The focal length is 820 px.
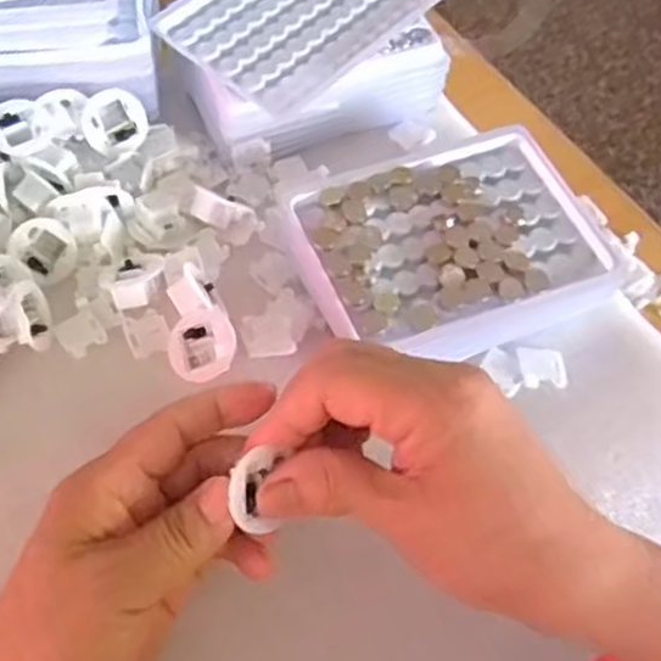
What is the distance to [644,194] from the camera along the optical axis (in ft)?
4.896

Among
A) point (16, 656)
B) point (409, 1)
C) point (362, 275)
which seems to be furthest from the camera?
point (409, 1)

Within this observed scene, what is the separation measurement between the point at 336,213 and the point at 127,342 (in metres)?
0.114

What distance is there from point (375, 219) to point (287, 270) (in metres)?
0.054

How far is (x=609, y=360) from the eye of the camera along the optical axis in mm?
406

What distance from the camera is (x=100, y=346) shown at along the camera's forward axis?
37.6cm

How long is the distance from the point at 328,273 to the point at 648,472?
0.165m

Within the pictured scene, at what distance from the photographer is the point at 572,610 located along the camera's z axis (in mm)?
271

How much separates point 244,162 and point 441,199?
108 mm

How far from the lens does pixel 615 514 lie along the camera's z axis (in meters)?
0.376

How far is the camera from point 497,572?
268 millimetres

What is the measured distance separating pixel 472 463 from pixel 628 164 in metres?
1.381

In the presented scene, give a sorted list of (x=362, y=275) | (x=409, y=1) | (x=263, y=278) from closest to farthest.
(x=362, y=275) → (x=263, y=278) → (x=409, y=1)

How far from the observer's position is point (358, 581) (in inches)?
13.04

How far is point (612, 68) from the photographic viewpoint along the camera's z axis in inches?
64.57

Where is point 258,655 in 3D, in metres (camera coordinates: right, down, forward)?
(-0.028, 0.127, 0.320)

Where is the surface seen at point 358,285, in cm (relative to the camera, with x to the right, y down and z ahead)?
(1.2, -2.0, 36.5)

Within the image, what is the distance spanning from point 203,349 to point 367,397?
12.4 centimetres

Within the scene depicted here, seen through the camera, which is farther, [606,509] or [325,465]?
[606,509]

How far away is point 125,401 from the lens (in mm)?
365

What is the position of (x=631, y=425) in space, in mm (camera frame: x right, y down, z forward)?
(133, 42, 389)

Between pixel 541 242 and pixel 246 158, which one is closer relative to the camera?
pixel 541 242

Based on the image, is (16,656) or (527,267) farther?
(527,267)
